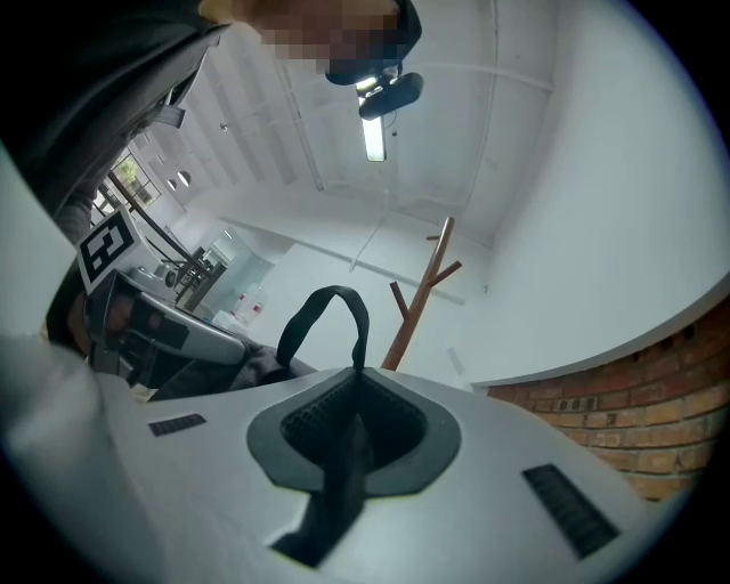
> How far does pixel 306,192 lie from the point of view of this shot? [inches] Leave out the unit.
118.2
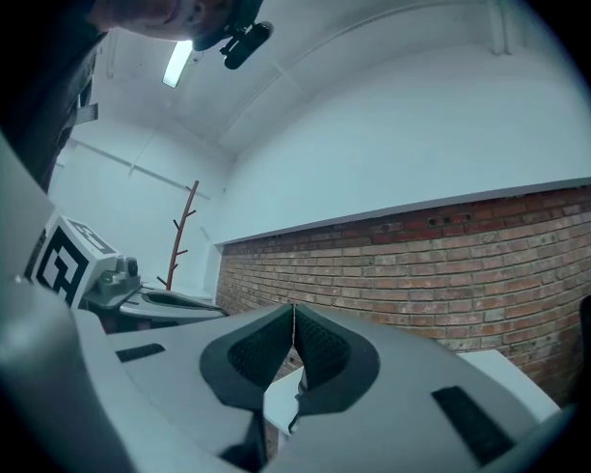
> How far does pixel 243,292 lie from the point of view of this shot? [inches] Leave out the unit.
56.7
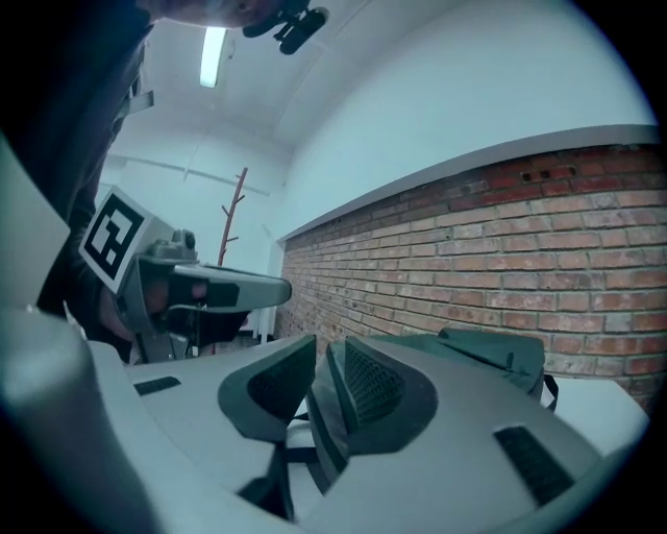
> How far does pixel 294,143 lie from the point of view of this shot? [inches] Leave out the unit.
89.2
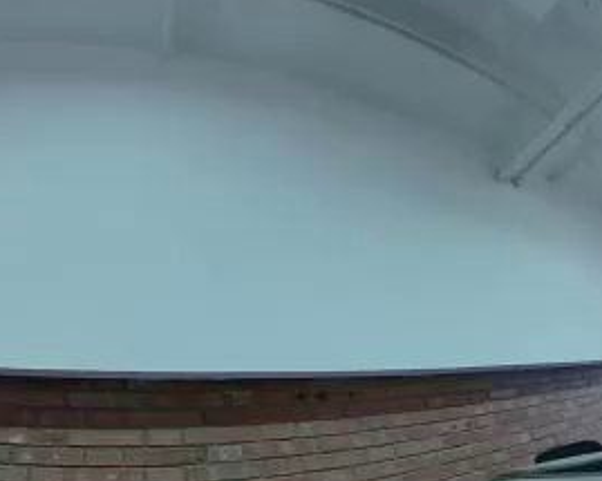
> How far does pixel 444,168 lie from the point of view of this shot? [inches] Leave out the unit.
77.4
